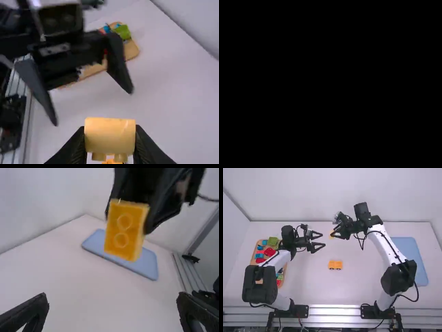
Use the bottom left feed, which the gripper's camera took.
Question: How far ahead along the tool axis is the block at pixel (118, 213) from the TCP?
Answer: 4.1 centimeters

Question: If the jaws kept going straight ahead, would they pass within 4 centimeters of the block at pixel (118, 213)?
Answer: No

